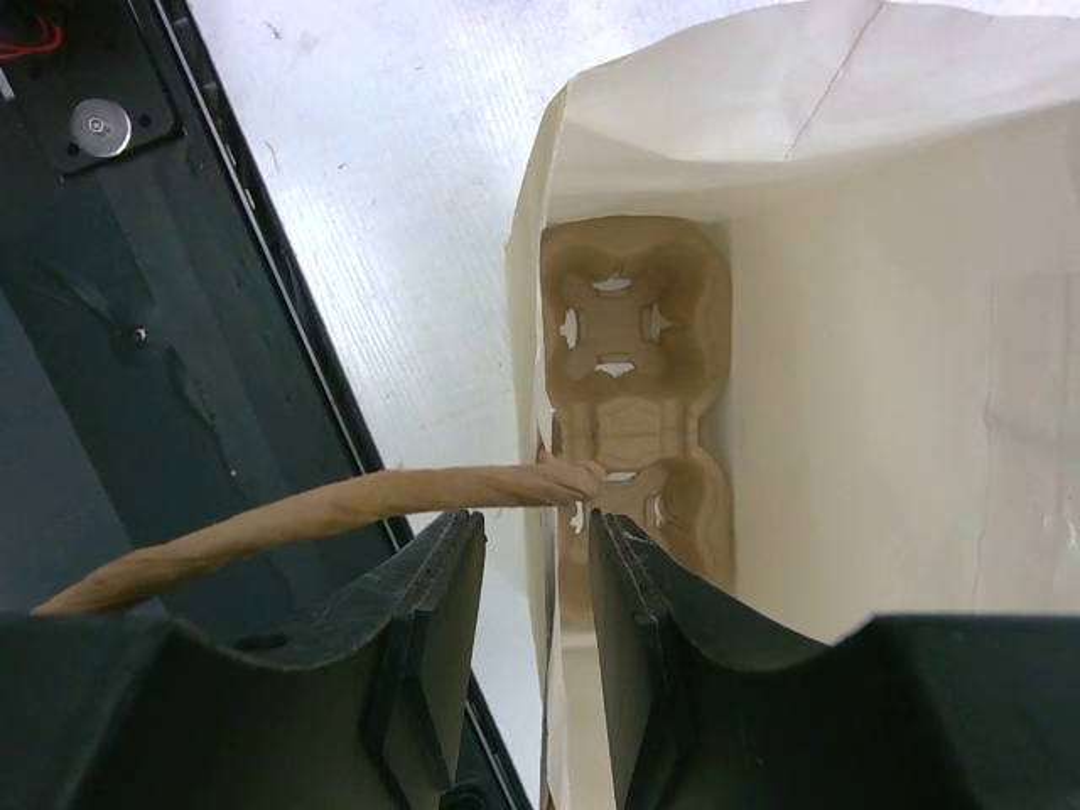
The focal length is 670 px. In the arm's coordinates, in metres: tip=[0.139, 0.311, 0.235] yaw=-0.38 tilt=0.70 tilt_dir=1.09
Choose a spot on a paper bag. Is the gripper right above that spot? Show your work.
Paper bag: pixel (874, 156)
Where the gripper would land: (492, 364)
Offset right in the picture ≈ 0.092 m
Offset up in the picture ≈ 0.078 m
Picture right, in the arm's axes = (cos(yaw), sin(yaw)) = (cos(-0.38), sin(-0.38)) = (0.929, -0.371)
Picture up, in the arm's axes = (-sin(yaw), cos(yaw)) = (0.371, 0.929)
Move = offset right × picture right + offset up × picture up = 0.092 × (0.929, -0.371) + 0.078 × (0.371, 0.929) = (0.114, 0.038) m
Target = tip + move = (0.139, 0.311) + (0.114, 0.038) = (0.253, 0.349) m
Distance to move = √(0.114² + 0.038²) = 0.120 m
Lined up (within 0.02 m)? 0.120 ≥ 0.02, so no
